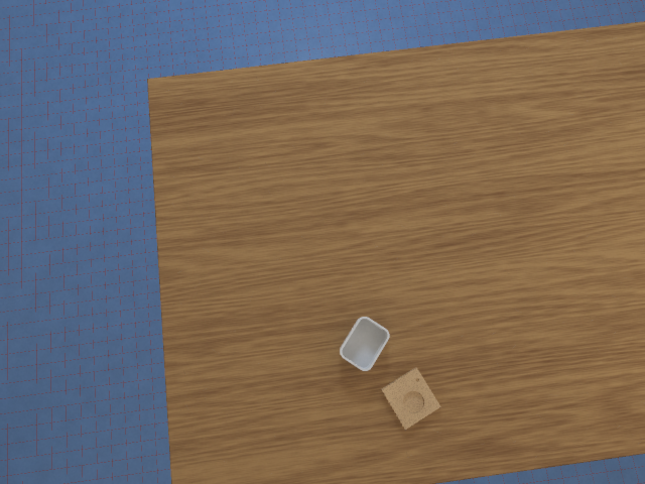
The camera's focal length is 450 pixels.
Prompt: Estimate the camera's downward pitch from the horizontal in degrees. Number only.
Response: 79

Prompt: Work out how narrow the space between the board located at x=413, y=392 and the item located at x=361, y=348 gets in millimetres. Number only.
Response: 37

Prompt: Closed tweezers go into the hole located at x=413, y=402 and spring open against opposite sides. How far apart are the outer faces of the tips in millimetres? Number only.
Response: 32

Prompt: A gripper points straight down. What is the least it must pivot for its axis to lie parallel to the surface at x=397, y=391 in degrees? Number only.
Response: 90

